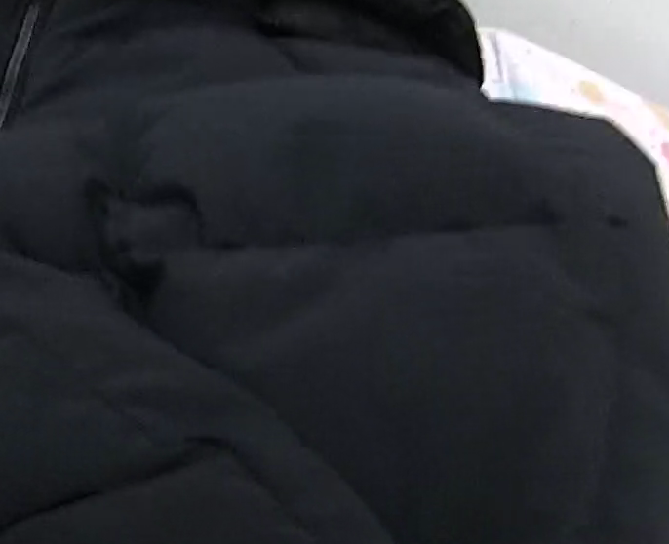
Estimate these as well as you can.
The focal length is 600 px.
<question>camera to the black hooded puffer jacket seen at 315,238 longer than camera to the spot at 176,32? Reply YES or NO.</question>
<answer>NO</answer>
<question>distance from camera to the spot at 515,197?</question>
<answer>The spot at 515,197 lies at roughly 14.5cm from the camera.</answer>
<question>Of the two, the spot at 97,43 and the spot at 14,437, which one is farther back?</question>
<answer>Between the spot at 97,43 and the spot at 14,437, the greater distance from the camera belongs to the spot at 97,43.</answer>
